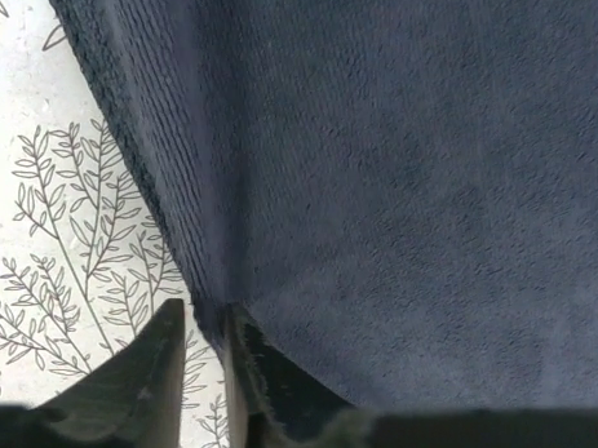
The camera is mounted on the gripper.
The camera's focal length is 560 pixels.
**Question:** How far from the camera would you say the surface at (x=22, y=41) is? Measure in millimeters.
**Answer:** About 121 millimeters from the camera.

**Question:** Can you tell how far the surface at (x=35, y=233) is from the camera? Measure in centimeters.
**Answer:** About 14.2 centimeters from the camera.

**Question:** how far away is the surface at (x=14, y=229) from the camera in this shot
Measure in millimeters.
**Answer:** Looks like 140 millimeters.

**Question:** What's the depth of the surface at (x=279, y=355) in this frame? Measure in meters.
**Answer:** It's about 0.101 meters away.

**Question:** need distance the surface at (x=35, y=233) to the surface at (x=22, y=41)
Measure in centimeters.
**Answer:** 5.0 centimeters or so.

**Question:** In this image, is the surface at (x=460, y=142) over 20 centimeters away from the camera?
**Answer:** no

